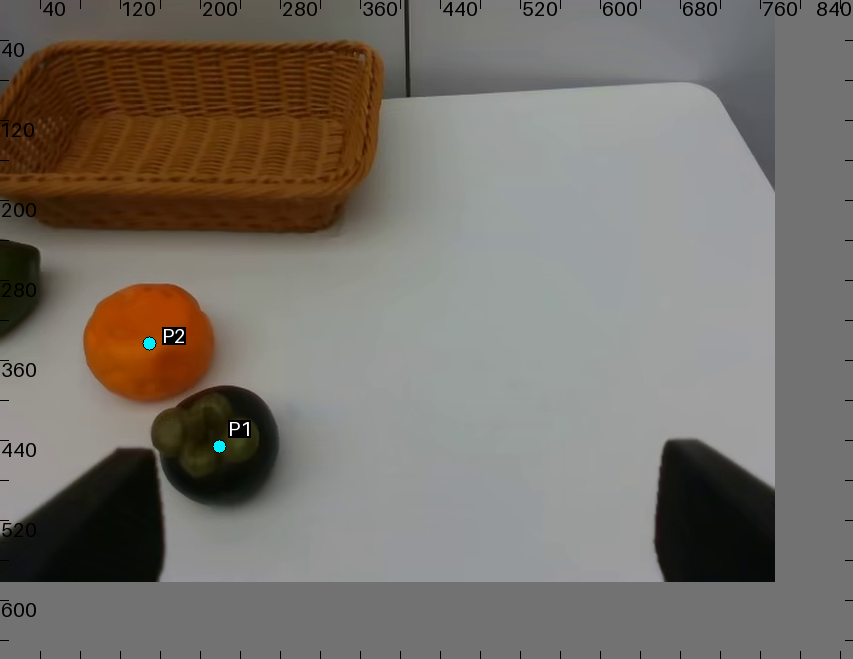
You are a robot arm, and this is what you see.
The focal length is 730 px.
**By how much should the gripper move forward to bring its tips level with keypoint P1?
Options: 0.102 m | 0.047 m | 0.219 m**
0.219 m

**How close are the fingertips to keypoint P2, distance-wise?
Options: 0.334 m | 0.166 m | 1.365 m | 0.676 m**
0.334 m

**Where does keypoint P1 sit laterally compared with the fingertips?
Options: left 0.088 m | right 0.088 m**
left 0.088 m

